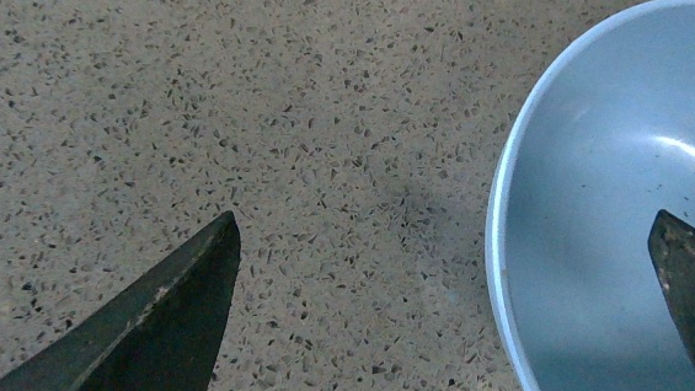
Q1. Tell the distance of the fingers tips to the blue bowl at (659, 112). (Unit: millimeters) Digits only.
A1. 116

